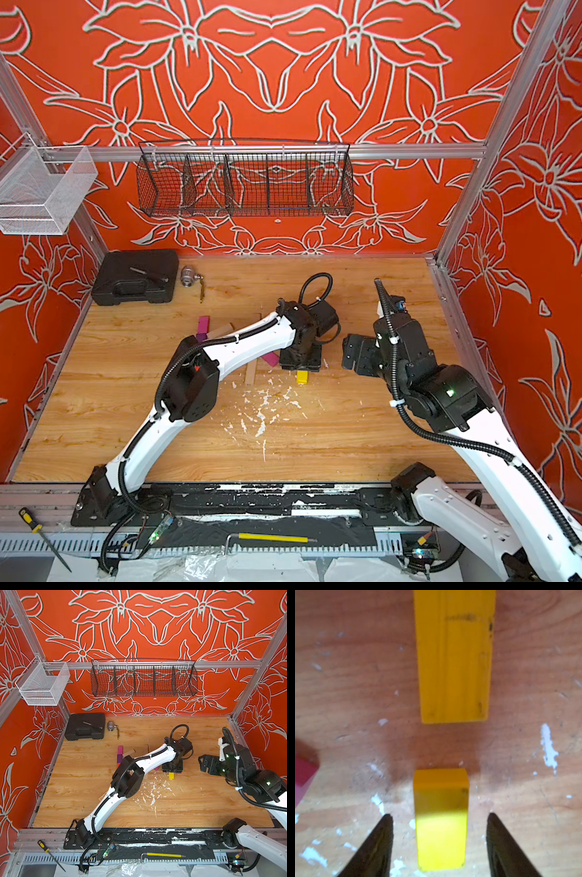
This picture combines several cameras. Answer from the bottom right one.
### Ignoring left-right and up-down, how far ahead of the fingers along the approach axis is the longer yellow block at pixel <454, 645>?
approximately 1 cm

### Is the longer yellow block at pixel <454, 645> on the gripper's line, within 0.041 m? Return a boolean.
false

